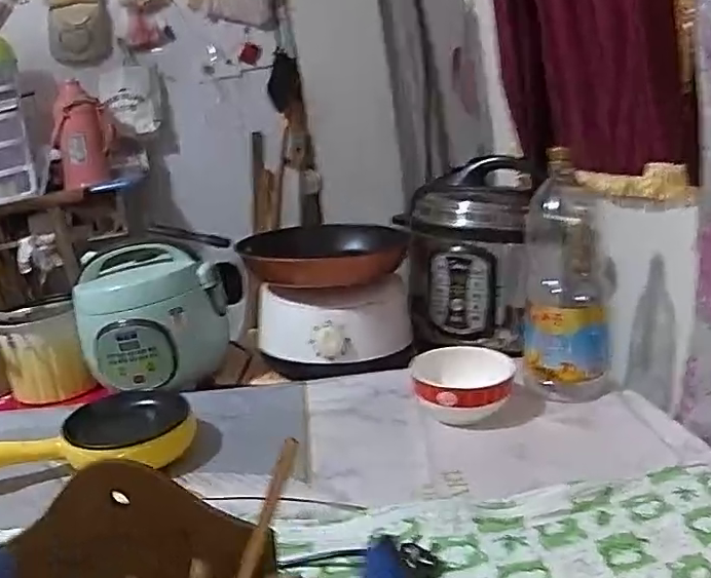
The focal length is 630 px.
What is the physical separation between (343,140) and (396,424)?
5.535 ft

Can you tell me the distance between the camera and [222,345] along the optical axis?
899 mm

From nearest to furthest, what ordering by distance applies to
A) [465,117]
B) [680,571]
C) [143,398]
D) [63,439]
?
1. [680,571]
2. [63,439]
3. [143,398]
4. [465,117]

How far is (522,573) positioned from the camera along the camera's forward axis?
44.3cm

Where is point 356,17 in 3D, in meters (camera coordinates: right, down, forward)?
(0.049, -0.968, 2.129)

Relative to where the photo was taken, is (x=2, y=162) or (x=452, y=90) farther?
(x=452, y=90)

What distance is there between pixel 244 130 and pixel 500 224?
1.68m

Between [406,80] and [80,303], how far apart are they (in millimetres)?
1602

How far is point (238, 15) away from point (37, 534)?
7.452ft

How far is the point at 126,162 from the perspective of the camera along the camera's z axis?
7.030ft

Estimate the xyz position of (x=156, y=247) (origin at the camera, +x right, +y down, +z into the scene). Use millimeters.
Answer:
(-283, -63, 879)

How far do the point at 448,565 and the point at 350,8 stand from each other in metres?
2.06

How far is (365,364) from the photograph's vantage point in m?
0.85

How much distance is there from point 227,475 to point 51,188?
170.3 centimetres

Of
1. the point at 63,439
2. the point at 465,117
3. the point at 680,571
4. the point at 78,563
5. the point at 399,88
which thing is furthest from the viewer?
the point at 465,117

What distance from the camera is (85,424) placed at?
650 mm

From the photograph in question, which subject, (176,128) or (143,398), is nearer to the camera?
(143,398)

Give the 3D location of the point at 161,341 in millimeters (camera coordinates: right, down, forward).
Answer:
(-256, 68, 809)

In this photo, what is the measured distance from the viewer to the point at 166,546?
0.27 metres

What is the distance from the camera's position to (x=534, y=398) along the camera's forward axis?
0.75 m

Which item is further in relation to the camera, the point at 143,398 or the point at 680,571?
the point at 143,398

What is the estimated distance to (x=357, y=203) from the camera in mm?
2316

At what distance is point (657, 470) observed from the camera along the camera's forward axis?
56.0 centimetres
